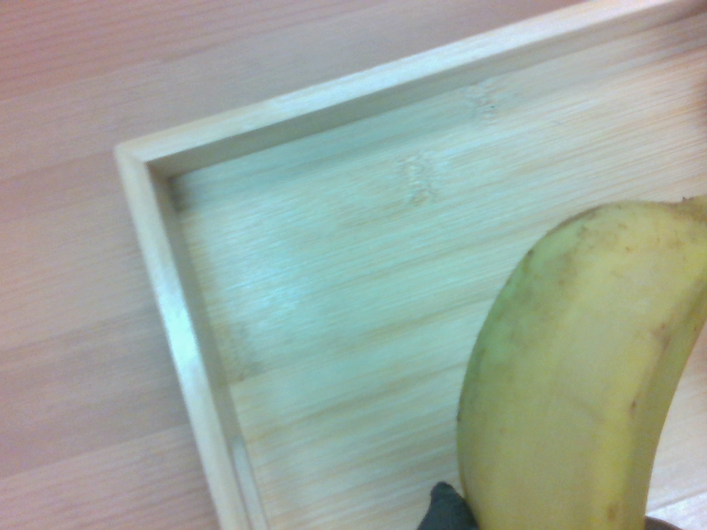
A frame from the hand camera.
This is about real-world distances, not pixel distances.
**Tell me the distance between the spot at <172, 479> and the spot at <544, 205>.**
Straight line: 6.7 inches.

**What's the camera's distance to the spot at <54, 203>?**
I'd say 9.8 inches.

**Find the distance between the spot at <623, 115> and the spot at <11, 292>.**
~9.3 inches

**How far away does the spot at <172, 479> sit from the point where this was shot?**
That's 9.6 inches.

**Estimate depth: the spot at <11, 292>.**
Looks like 9.7 inches.

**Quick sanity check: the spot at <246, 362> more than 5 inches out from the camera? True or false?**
true

